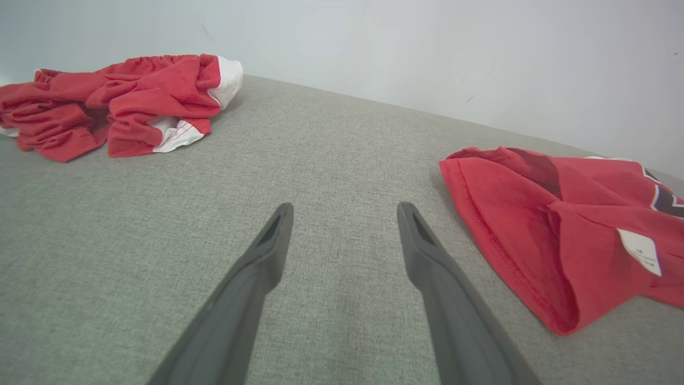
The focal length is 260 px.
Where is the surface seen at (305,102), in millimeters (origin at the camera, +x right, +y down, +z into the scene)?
(-52, -137, 349)

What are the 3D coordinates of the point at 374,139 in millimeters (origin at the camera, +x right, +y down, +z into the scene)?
(34, -73, 296)

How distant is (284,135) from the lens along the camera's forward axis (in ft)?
0.89

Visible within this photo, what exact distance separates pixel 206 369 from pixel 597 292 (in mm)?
244

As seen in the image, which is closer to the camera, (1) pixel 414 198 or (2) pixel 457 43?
(1) pixel 414 198

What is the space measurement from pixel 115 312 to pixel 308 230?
122mm

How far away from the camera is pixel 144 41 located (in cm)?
53.7

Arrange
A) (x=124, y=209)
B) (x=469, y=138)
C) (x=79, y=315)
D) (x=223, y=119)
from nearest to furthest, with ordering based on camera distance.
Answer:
(x=79, y=315)
(x=124, y=209)
(x=223, y=119)
(x=469, y=138)

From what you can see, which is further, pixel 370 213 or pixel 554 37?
pixel 554 37

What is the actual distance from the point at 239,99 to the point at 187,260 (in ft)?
0.78

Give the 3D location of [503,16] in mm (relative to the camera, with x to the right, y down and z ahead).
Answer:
(304, -358, 479)

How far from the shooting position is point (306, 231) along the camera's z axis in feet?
0.62

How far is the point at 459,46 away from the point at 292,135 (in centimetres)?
44.9

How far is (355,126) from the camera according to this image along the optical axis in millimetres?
312

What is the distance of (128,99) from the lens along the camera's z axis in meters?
0.21

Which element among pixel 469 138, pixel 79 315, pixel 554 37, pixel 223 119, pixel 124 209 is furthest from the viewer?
pixel 554 37

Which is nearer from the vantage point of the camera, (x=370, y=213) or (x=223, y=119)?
(x=370, y=213)

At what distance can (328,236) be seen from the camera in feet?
0.62

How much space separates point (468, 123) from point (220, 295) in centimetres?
44.3

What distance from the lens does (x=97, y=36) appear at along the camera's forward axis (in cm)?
53.2

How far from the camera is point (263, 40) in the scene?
52.8cm

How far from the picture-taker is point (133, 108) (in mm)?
205

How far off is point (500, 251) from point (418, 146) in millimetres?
149
